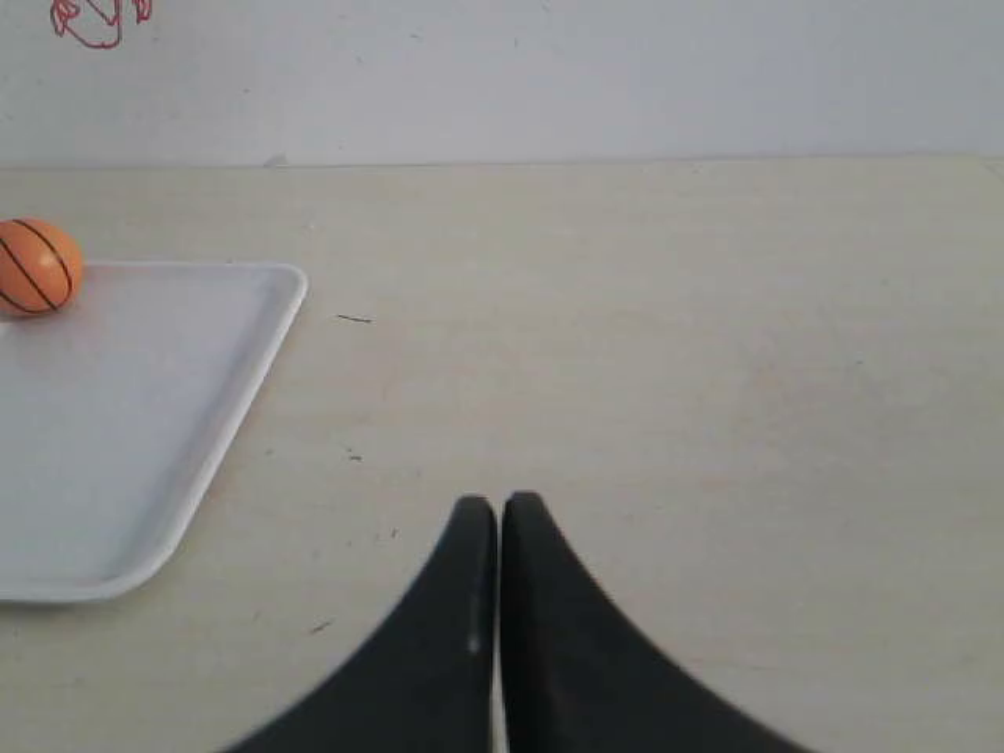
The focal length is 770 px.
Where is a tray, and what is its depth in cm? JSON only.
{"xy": [187, 469], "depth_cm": 33.8}
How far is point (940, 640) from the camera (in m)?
0.262
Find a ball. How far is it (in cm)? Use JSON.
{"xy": [33, 267], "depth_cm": 41.7}
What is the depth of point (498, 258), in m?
0.476
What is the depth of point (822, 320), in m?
0.412
